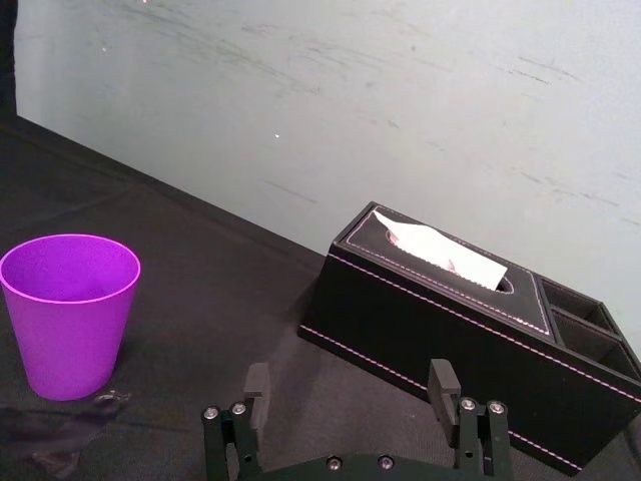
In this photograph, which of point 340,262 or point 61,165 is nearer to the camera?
point 340,262

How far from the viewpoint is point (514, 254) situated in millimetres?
652

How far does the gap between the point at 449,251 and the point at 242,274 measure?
0.196m

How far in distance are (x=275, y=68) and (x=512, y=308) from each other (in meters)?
0.568

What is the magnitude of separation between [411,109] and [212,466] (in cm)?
60.1

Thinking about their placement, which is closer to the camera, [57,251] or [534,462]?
[57,251]

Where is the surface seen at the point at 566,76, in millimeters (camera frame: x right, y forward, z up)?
(339, 548, 239)

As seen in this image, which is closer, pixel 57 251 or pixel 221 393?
pixel 57 251

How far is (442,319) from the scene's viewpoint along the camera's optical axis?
28.6cm

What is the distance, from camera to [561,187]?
59.5 cm

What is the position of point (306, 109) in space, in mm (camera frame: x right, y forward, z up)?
(-31, 684, 238)

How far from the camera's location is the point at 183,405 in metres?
0.249

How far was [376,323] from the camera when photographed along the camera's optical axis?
1.006 feet

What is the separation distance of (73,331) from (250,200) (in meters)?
0.603

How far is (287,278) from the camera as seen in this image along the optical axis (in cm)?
40.9

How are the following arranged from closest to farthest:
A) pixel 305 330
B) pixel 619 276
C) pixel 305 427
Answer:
1. pixel 305 427
2. pixel 305 330
3. pixel 619 276

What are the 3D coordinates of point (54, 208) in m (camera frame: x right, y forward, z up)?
(-0.266, 0.386, 0.037)

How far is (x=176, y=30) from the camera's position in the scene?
0.713 m

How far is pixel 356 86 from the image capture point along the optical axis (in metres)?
0.644

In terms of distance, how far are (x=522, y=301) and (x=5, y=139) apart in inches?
23.45

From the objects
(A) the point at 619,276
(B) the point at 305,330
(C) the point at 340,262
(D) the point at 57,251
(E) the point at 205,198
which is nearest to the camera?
(D) the point at 57,251

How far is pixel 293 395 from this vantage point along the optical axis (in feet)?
0.929

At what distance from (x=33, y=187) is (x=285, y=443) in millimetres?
371
